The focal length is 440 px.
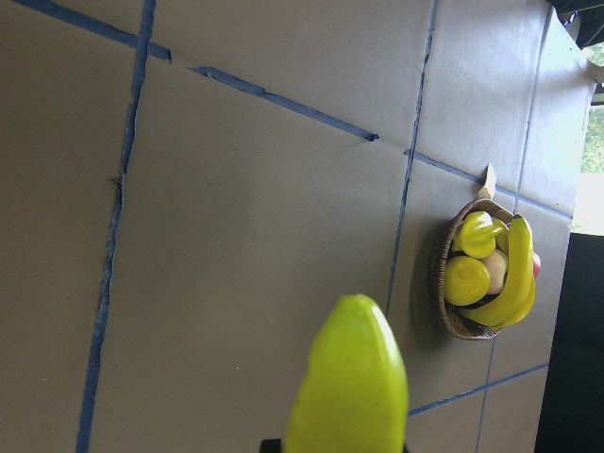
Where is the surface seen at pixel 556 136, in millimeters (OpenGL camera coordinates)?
(591, 216, -1020)

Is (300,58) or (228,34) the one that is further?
(300,58)

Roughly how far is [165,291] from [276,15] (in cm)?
28.7

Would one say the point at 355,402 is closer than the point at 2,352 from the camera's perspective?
Yes

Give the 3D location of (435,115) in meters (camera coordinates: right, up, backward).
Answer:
(0.198, 0.168, -0.652)

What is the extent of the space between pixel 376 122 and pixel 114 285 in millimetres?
367

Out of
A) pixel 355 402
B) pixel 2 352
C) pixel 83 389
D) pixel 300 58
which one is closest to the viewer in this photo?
pixel 355 402

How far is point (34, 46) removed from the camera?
0.298m

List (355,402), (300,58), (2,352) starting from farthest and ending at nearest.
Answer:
(300,58) → (2,352) → (355,402)

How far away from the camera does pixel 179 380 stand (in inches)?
15.96

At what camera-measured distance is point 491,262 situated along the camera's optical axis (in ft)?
2.263

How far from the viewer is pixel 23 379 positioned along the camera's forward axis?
0.316 m

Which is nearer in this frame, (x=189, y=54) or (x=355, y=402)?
(x=355, y=402)

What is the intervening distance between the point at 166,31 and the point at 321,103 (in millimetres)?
187

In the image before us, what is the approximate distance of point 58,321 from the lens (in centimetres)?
32.8

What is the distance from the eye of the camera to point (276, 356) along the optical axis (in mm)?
485

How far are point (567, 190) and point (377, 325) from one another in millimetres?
1195

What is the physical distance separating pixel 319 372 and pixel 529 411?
119.6 centimetres

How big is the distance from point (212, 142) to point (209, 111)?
0.028m

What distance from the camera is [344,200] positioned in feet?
1.756

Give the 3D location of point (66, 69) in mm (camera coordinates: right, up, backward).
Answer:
(-169, 114, -313)

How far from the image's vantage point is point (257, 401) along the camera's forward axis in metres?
0.474

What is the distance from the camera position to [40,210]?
31.2 centimetres
